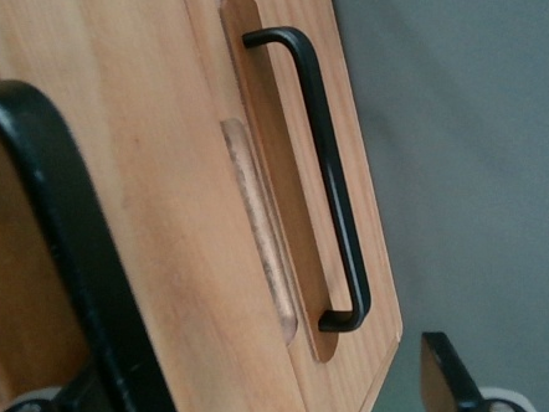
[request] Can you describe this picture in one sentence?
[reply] A black bar handle is mounted on a light wooden panel in front of a plain grey-green background, with dark gripper parts at the edges of the view.
[request] Say which is more distant from the camera: point (98, 205) or point (468, 331).
[reply] point (468, 331)
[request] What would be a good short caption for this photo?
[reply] Black handle on a wooden panel
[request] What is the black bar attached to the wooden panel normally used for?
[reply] It is a handle for pulling something open or shut.
